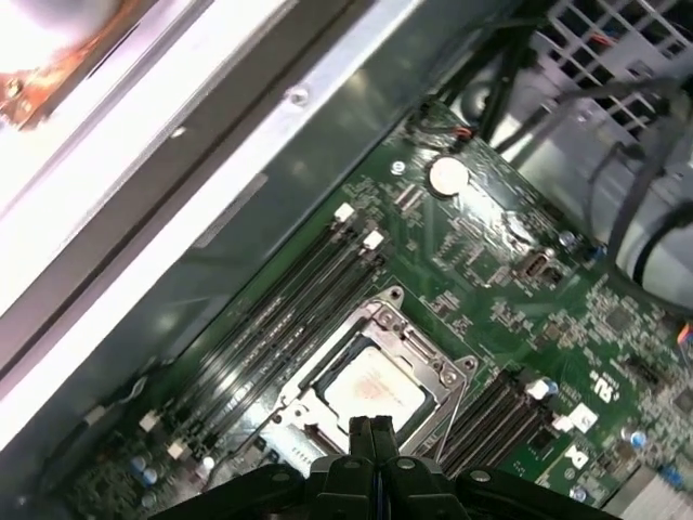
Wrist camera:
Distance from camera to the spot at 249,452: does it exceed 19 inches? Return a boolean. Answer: false
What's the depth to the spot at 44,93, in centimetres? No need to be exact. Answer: about 25 centimetres
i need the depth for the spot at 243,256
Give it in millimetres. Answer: about 191 millimetres
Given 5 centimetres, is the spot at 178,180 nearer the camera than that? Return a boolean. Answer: false
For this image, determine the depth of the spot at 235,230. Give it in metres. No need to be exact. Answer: about 0.15 metres
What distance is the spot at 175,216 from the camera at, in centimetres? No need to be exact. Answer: about 9 centimetres
